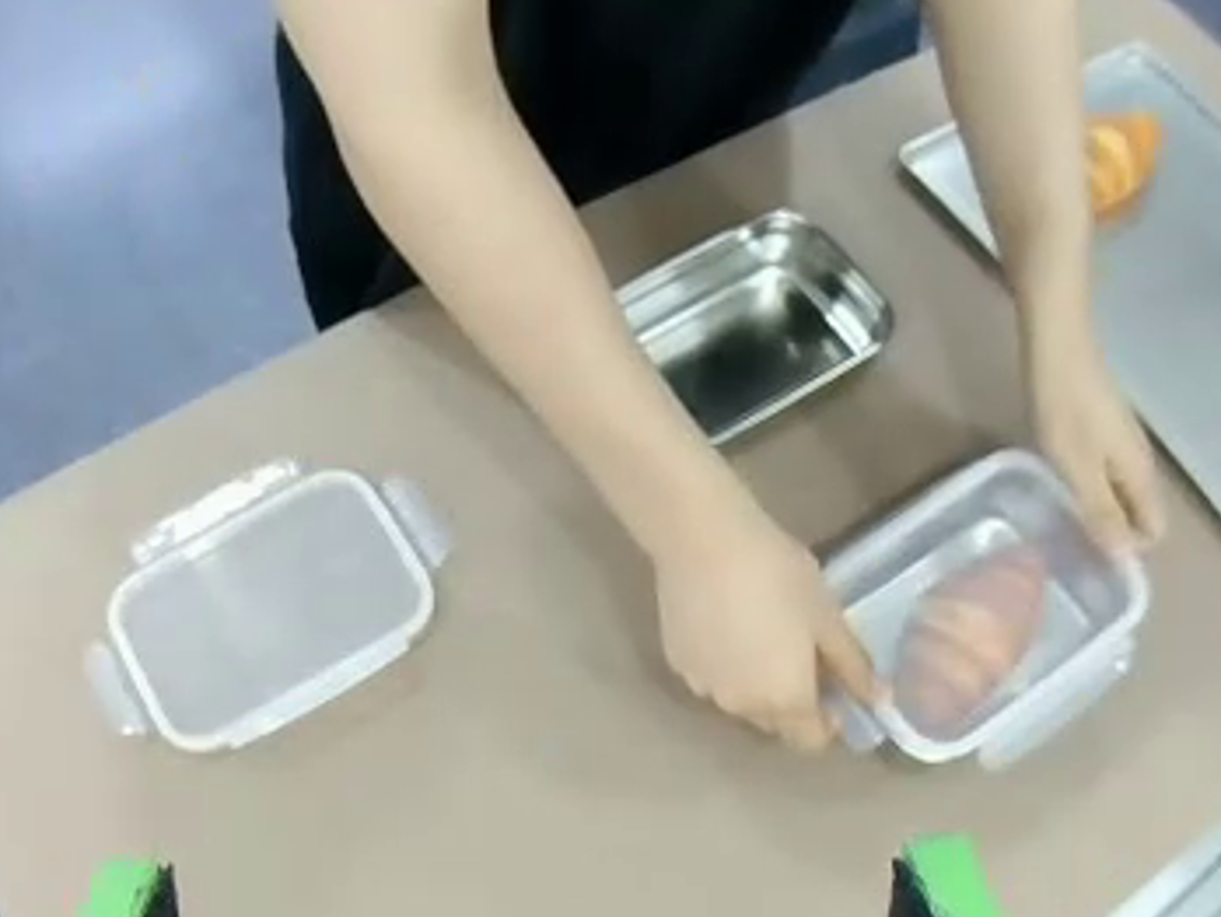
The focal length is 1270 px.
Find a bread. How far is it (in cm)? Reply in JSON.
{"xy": [970, 631], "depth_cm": 73.6}
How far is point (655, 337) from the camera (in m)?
0.849
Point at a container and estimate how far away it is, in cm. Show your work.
Location: (278, 589)
Opposite edges: (100, 694), (425, 508)
Size in pixels = √((425 − 100)² + (694 − 508)²) = 374 px
Physical size ≈ 23.4 cm
Depth = focal length × physical size ÷ size in pixels = 1270 × 23.4 ÷ 374 = 79.5 cm
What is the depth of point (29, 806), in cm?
71.7
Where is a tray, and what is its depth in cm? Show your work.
Location: (760, 316)
Opposite edges: (714, 240), (807, 396)
Size in pixels = √((807 − 714)² + (396 − 240)²) = 182 px
Physical size ≈ 12.2 cm
Depth = focal length × physical size ÷ size in pixels = 1270 × 12.2 ÷ 182 = 85.1 cm
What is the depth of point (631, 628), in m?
0.763
